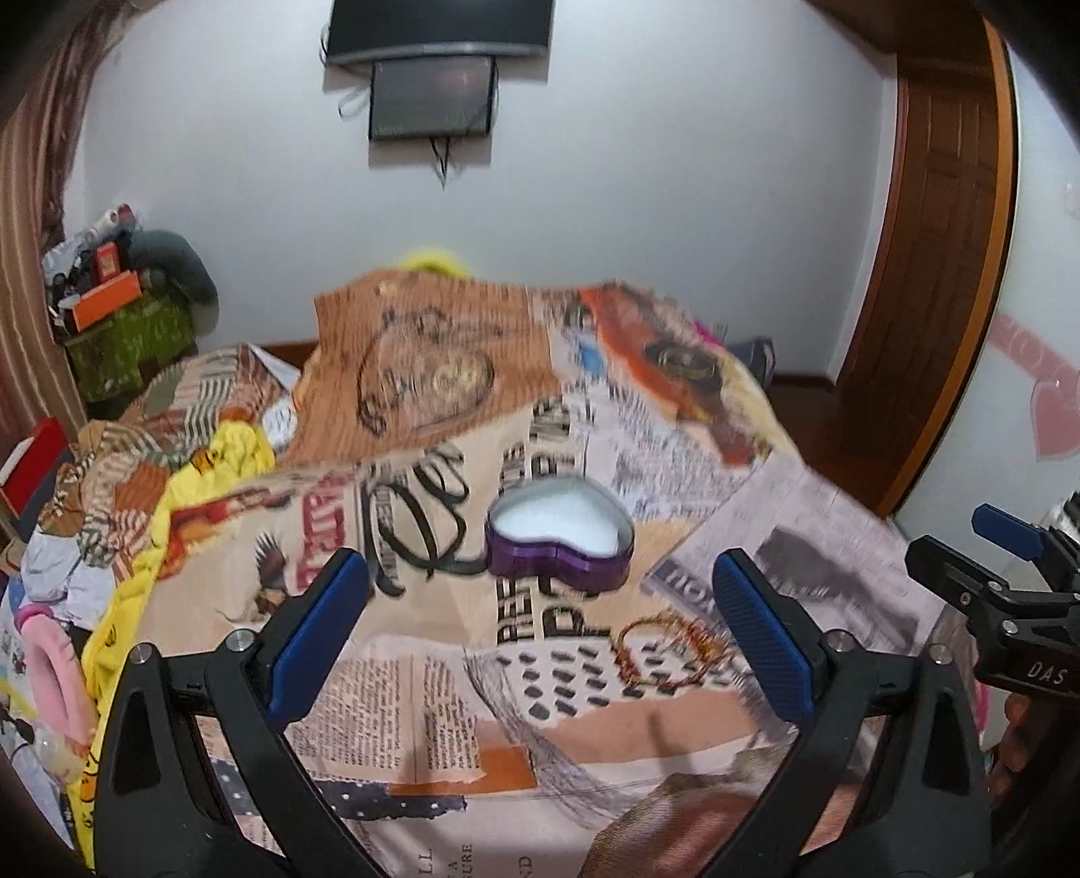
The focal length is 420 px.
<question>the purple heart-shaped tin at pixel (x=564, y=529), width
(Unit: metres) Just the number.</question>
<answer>0.10</answer>
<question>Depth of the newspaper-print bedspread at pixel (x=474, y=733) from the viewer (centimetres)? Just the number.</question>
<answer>16</answer>
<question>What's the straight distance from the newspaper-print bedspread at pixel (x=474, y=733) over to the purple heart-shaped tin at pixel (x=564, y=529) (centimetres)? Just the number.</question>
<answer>15</answer>
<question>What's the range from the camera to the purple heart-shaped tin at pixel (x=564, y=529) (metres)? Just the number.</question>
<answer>0.28</answer>
